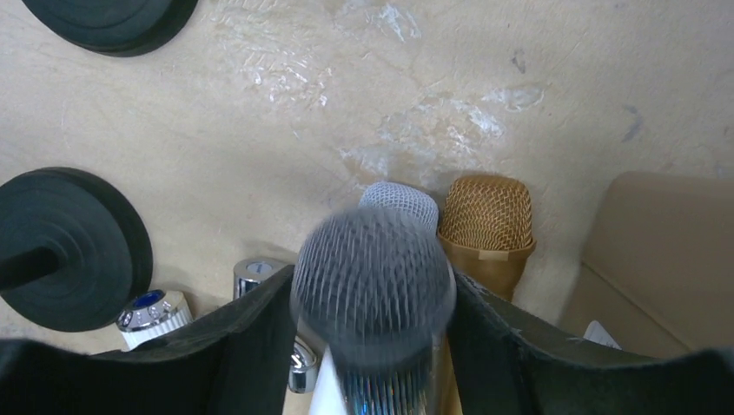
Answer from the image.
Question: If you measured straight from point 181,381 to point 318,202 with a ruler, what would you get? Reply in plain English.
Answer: Approximately 6.7 in.

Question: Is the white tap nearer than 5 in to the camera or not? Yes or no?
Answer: No white tap in view, so I can't say.

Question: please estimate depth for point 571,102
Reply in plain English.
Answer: Approximately 7.9 in.

